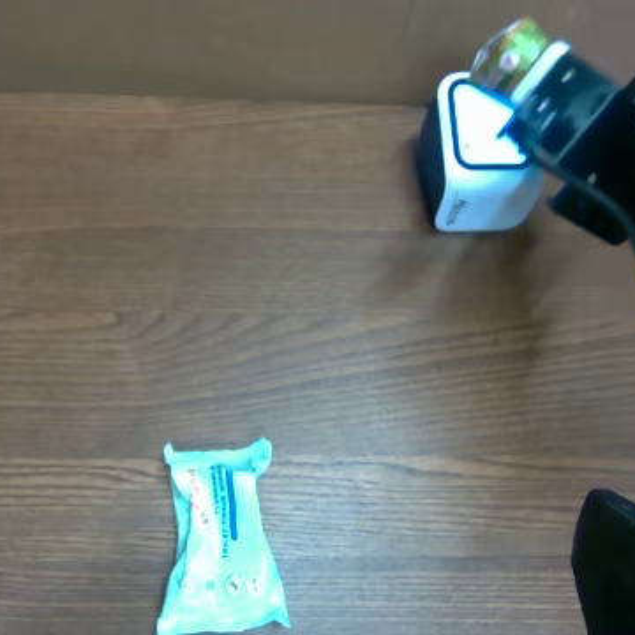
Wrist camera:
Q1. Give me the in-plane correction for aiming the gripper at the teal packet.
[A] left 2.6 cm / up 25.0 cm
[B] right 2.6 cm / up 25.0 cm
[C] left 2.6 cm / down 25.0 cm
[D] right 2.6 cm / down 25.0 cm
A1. [C]

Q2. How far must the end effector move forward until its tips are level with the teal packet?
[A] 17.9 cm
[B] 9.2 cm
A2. [A]

